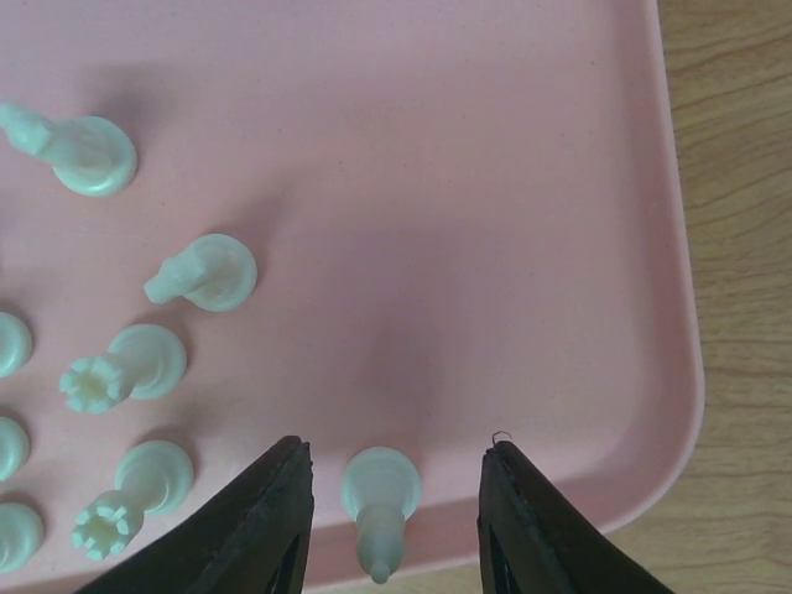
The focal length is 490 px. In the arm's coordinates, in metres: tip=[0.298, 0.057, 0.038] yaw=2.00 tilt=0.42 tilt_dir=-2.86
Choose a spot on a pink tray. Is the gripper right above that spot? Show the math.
Pink tray: pixel (443, 176)
Spot straight below the gripper: (395, 427)
Error right in the picture ≈ 0.011 m
Error up in the picture ≈ 0.063 m
Picture right, in the arm's axes = (cos(yaw), sin(yaw)) = (cos(2.00), sin(2.00)) = (-0.416, 0.909)
Picture up, in the arm's axes = (-sin(yaw), cos(yaw)) = (-0.909, -0.416)
Move = error right × picture right + error up × picture up = 0.011 × (-0.416, 0.909) + 0.063 × (-0.909, -0.416) = (-0.062, -0.016) m
Goal = tip + move = (0.298, 0.057) + (-0.062, -0.016) = (0.236, 0.041) m
Distance to move = √((-0.062)² + (-0.016)²) = 0.064 m
Lined up (within 0.02 m)? 0.064 ≥ 0.02, so no
